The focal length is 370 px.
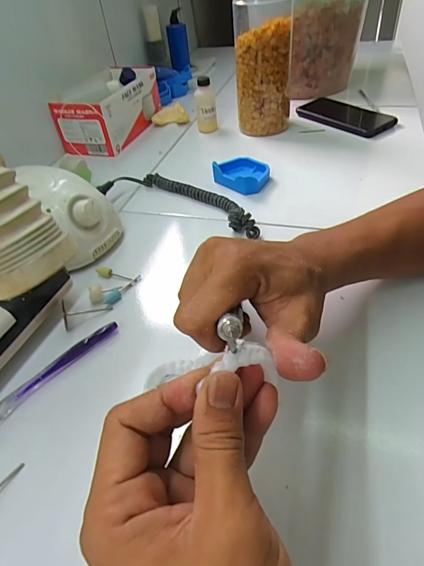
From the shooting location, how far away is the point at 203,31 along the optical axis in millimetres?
1275

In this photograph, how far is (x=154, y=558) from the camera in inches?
5.57

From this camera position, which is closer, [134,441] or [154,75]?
[134,441]

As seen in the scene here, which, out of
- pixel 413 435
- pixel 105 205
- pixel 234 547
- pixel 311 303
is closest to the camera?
pixel 234 547

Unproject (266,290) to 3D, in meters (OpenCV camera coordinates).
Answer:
(0.035, 0.005, 0.235)

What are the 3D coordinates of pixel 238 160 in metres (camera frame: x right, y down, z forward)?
(0.038, -0.180, 0.543)

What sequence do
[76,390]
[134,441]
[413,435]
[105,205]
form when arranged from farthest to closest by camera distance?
1. [105,205]
2. [76,390]
3. [413,435]
4. [134,441]

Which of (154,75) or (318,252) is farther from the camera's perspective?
(154,75)

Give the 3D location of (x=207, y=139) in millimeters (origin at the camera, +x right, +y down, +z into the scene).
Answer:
(-8, -259, 663)

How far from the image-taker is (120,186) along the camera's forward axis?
1.690 feet

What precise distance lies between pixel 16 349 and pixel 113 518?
219mm

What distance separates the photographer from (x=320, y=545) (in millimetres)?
216

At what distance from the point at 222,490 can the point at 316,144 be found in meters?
0.557

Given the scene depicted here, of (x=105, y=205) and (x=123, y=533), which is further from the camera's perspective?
(x=105, y=205)

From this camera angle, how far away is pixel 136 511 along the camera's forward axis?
0.501 feet

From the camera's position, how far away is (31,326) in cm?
33.3

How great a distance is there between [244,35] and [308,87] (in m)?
0.238

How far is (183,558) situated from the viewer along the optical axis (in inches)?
5.53

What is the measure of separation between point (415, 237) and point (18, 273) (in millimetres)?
298

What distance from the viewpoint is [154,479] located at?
0.167 m

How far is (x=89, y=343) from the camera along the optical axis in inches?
13.07

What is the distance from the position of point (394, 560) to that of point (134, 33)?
978 millimetres
